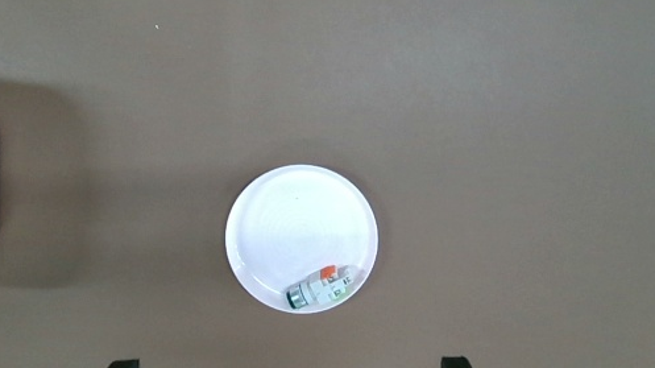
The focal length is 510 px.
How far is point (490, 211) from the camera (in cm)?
62.8
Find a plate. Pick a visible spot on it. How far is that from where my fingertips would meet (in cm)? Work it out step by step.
Where the fingertips would meet: pixel (291, 366), depth ≈ 16.4 cm
Plate: pixel (302, 218), depth ≈ 62.8 cm
Forward = object depth − fingertip depth = 62.8 − 16.4 = 46.4 cm
Right of the fingertips ≈ -1.6 cm
Down from the fingertips ≈ -1.3 cm
Distance = √(forward² + right² + down²) = √(46.4² + (-1.6)² + (-1.3)²) = 46.4 cm
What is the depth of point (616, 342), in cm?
64.8
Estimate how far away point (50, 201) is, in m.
0.632
